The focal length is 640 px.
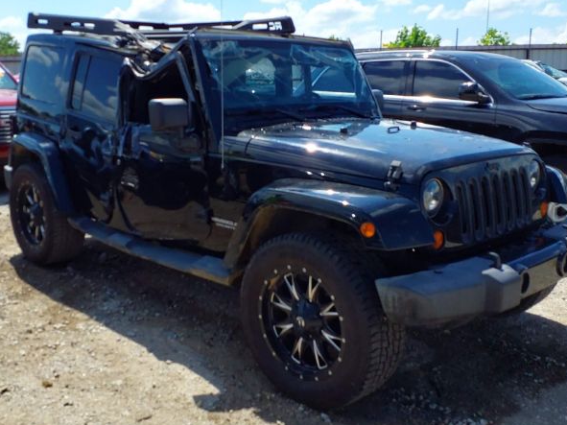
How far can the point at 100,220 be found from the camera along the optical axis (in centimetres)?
502

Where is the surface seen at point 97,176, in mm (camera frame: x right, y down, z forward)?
(-1421, -279, 4856)

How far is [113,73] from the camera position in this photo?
478cm

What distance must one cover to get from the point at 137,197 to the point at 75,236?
3.88 ft

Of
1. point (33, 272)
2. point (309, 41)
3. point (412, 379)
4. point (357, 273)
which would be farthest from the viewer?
point (33, 272)

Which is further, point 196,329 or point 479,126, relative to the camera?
point 479,126

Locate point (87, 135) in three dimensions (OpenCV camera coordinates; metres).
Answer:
(-1.52, -0.60, 4.94)

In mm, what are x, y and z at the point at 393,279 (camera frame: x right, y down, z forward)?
(504, 307, 2958)

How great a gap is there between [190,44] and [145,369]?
2.05 metres

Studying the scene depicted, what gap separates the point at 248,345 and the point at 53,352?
1306mm

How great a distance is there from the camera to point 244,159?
12.4 feet

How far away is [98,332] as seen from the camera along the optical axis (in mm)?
4352

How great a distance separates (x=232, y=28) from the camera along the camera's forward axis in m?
4.86

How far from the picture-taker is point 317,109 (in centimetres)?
441

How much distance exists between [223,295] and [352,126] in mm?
1715

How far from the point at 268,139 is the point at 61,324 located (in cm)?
204

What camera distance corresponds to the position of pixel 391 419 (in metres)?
3.34

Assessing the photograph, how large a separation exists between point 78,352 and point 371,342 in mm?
2018

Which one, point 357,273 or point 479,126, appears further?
point 479,126

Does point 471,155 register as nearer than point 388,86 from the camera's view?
Yes

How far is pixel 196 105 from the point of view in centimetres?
402

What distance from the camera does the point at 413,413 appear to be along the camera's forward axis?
11.2ft

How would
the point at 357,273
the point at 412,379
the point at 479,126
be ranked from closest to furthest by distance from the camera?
the point at 357,273
the point at 412,379
the point at 479,126
